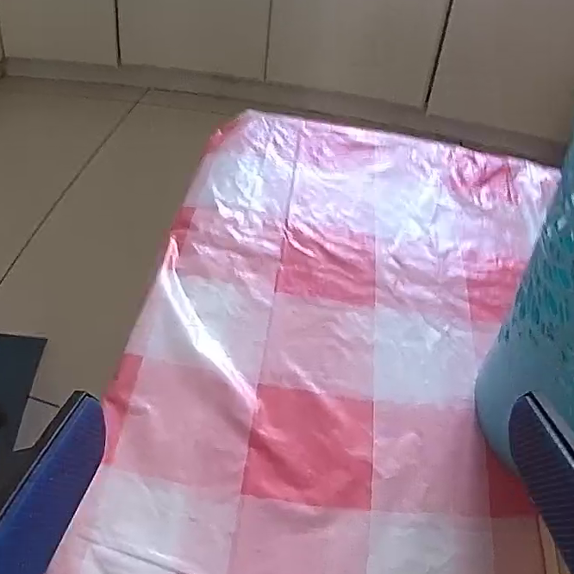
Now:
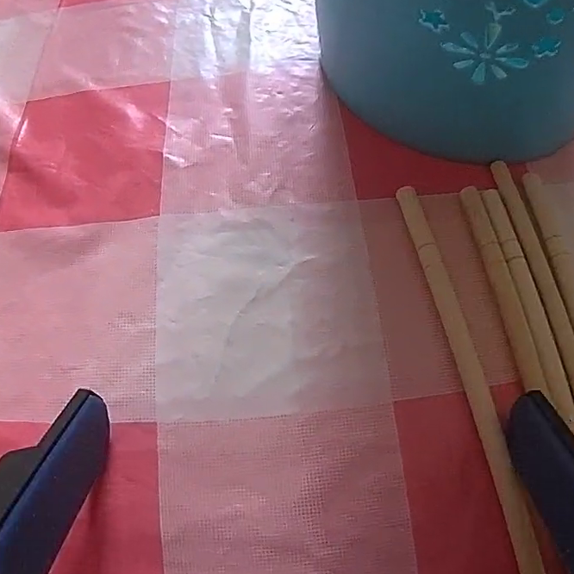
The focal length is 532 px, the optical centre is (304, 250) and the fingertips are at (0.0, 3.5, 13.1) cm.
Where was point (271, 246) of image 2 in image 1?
[438, 542]
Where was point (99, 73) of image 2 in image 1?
[318, 376]
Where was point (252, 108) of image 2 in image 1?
[430, 437]
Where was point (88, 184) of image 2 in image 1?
[316, 474]
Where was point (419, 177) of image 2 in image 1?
[526, 503]
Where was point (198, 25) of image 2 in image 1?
[391, 349]
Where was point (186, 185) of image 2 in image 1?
[387, 492]
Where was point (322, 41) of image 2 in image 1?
[479, 391]
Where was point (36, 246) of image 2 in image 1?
[279, 513]
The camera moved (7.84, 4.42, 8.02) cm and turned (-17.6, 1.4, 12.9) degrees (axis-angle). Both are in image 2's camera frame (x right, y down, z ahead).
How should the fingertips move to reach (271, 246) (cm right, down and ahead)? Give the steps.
Same point in image 1: (438, 542)
Lens distortion: too large to triangulate
Estimated depth ≈ 13.9 cm
Right of the camera = (x - centre x) * depth / focal length = (271 - 304) * 13.9 / 532 = -0.9 cm
Down from the camera = (y - centre y) * depth / focal length = (246 - 250) * 13.9 / 532 = -0.1 cm
From the fingertips = (right, down, depth) - fingertips = (-0.9, -0.1, 13.9) - (0.0, 3.5, 13.1) = (-0.9, -3.6, 0.8) cm
Between the fingers? no
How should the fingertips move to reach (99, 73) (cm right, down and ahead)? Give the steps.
Same point in image 1: (318, 376)
Lens distortion: too large to triangulate
Estimated depth ≈ 17.2 cm
Right of the camera ≈ -7.3 cm
Down from the camera ≈ -6.3 cm
From the fingertips = (right, down, depth) - fingertips = (-7.3, -6.3, 17.2) - (0.0, 3.5, 13.1) = (-7.3, -9.8, 4.1) cm
Between the fingers? no
